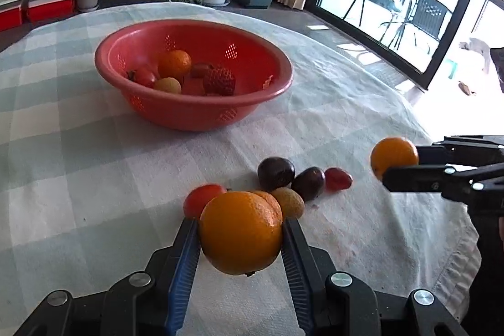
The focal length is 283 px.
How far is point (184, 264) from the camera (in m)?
0.089
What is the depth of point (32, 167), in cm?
19.7
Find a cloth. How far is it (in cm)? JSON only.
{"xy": [44, 182], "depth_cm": 19.2}
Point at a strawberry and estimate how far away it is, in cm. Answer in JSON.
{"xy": [220, 80], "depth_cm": 31.5}
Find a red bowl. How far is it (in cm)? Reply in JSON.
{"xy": [139, 100], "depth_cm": 23.2}
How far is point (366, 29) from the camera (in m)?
2.590
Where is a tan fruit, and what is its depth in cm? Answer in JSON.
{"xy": [289, 203], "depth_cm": 21.5}
